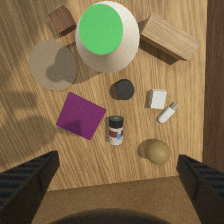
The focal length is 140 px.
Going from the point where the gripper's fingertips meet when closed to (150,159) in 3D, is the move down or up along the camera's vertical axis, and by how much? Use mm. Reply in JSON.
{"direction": "down", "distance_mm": 75}

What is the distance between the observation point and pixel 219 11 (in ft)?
2.969

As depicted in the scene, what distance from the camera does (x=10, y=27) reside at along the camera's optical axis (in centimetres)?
27.6

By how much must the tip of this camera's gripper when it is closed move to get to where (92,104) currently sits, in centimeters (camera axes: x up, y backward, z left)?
(5.0, -22.4, 4.8)

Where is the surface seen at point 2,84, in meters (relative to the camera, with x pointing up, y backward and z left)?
(0.062, -0.318, 0.247)

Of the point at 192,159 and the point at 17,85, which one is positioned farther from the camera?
the point at 17,85

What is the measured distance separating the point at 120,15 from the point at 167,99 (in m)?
0.232

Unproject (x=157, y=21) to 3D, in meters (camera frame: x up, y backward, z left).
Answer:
(0.146, -0.228, -0.073)

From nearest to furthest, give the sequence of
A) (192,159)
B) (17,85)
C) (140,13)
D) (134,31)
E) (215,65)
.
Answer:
1. (192,159)
2. (134,31)
3. (140,13)
4. (17,85)
5. (215,65)

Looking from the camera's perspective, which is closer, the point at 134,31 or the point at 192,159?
the point at 192,159

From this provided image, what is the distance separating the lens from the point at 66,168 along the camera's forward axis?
1.316 ft

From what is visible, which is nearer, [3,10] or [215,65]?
[3,10]

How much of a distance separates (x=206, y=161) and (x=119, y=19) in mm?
1610

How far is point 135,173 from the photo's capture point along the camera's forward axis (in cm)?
39.9

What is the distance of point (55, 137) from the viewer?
365 millimetres

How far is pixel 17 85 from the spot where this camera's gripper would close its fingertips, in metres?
0.322

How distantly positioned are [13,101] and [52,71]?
0.129 metres

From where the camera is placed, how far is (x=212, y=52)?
3.262 ft

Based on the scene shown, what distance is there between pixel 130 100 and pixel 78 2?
8.33 inches

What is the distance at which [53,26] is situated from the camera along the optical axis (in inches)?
10.72

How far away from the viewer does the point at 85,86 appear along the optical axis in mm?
313

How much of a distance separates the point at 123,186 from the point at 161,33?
661 millimetres

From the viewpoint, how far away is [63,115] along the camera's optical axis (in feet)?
1.095

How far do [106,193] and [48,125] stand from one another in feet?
1.588

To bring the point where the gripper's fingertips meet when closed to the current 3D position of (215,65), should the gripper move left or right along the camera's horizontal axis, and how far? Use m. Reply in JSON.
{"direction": "right", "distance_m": 0.745}

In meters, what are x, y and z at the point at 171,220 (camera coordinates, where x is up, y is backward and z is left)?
(-0.389, -0.508, -0.214)

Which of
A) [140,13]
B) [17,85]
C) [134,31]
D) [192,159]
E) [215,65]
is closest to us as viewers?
[192,159]
